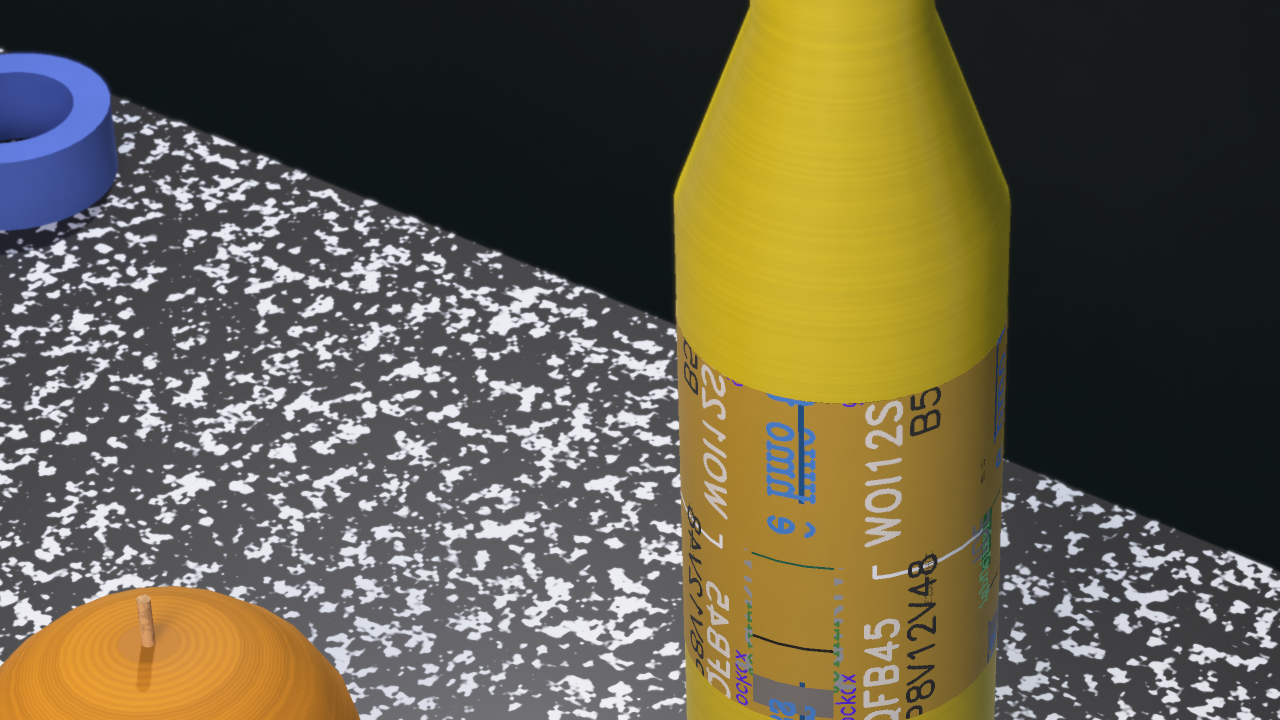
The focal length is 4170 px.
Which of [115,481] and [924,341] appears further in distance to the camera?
[115,481]

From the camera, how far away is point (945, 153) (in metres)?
0.719

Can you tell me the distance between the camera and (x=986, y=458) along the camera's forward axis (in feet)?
2.487

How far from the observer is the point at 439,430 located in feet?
3.025

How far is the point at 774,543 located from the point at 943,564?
0.105ft

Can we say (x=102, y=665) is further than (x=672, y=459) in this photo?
No

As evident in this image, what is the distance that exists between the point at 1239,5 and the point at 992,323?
48.5cm

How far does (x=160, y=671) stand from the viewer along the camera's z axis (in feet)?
2.453

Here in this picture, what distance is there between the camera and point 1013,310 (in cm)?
132.0

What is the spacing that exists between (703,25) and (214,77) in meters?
0.242

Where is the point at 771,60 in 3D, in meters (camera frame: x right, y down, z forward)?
(0.022, -0.051, 0.713)

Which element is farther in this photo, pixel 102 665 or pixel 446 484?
pixel 446 484

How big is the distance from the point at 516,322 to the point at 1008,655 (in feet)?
0.525

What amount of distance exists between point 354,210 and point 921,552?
0.275 meters

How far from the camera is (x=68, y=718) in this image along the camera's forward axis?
0.744 meters

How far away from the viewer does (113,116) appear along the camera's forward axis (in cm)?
103.1

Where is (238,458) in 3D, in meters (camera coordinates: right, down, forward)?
(-0.088, 0.022, 0.916)

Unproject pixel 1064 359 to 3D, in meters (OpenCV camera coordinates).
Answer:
(0.134, 0.000, 1.317)

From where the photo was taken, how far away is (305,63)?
4.836 ft

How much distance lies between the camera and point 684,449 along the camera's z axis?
2.513ft

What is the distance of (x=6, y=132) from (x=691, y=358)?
0.324 metres
